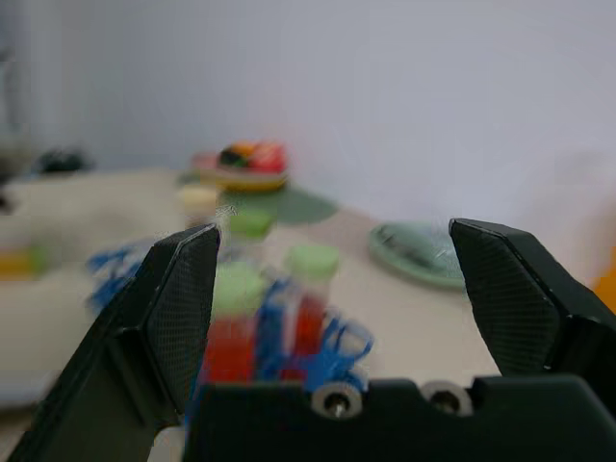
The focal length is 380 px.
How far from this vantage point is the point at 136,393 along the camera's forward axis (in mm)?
63

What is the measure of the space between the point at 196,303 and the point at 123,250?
0.321 meters

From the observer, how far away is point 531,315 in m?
0.068

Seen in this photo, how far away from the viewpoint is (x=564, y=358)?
2.48 inches

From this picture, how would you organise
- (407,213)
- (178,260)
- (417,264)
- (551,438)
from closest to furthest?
(551,438)
(178,260)
(417,264)
(407,213)

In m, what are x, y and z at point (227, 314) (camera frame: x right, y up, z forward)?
(-0.038, -0.044, 0.196)

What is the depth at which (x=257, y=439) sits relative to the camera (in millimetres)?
46

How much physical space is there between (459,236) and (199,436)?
0.079 meters

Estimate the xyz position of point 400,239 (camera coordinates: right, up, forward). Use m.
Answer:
(0.139, -0.014, 0.537)

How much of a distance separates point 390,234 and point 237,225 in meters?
0.330

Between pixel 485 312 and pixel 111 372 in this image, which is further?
pixel 485 312

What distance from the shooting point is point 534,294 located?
0.222 feet

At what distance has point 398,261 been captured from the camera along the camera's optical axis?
1.653 ft

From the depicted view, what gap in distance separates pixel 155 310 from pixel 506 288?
0.067 metres

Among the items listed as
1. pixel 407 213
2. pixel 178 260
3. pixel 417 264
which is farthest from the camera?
pixel 407 213

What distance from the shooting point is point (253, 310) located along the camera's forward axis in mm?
196

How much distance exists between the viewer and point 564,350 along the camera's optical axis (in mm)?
63

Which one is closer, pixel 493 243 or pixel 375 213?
pixel 493 243

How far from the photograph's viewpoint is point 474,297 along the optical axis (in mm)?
92

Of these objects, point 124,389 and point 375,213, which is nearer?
point 124,389

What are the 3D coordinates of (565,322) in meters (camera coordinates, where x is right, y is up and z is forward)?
(0.043, -0.015, 0.061)

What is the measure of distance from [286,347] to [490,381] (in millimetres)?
224

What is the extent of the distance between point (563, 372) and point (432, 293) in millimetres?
432
